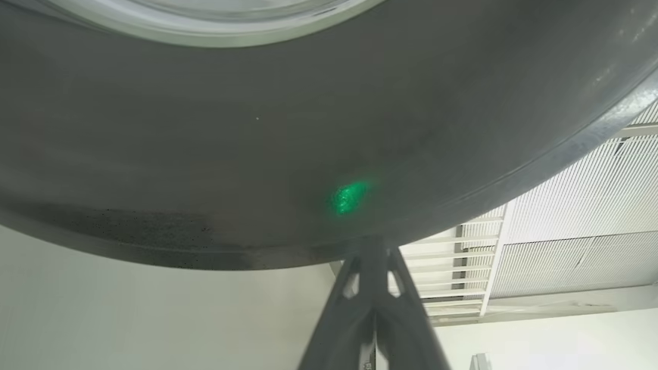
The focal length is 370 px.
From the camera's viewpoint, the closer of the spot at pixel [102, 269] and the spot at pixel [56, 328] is the spot at pixel [56, 328].
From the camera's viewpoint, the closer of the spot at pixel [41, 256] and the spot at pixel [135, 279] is the spot at pixel [41, 256].
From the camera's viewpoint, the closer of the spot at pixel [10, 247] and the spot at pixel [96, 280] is the spot at pixel [10, 247].
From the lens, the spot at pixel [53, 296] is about 21.3 inches away.
